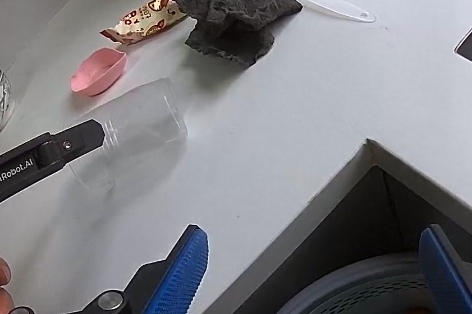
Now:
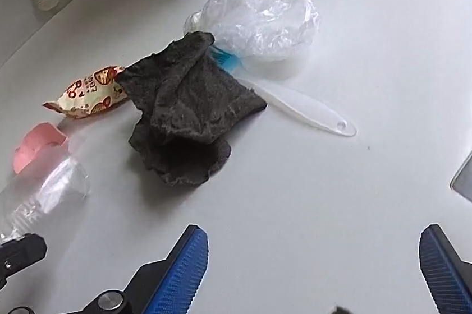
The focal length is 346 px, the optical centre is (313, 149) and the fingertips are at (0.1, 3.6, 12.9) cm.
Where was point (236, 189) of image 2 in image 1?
[280, 66]
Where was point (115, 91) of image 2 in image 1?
[168, 13]
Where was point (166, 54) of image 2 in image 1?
out of view
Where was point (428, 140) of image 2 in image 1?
[436, 22]
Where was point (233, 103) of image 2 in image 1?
out of view
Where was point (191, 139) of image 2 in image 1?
[243, 21]
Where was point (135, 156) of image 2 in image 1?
[191, 55]
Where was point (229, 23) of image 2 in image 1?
out of view
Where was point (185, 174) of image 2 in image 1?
[237, 55]
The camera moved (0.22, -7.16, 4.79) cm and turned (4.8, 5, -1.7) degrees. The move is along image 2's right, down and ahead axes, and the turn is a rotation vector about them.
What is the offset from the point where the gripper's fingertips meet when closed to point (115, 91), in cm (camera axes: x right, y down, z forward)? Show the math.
Same point in image 1: (168, 13)
Lens distortion: too large to triangulate
Estimated depth ≈ 28.2 cm
Right of the camera ≈ -18.5 cm
Down from the camera ≈ -5.5 cm
From the fingertips = (right, down, depth) - fingertips = (-18.5, -5.5, 28.2) - (0.1, 3.6, 12.9) = (-18.6, -9.1, 15.3) cm
Between the fingers? no
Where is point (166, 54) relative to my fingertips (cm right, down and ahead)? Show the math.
Same point in image 1: out of view, so can't triangulate
Estimated depth ≈ 25.1 cm
Right of the camera ≈ -11.7 cm
Down from the camera ≈ -7.7 cm
From the fingertips = (right, down, depth) - fingertips = (-11.7, -7.7, 25.1) - (0.1, 3.6, 12.9) = (-11.8, -11.3, 12.2) cm
Between the fingers? no
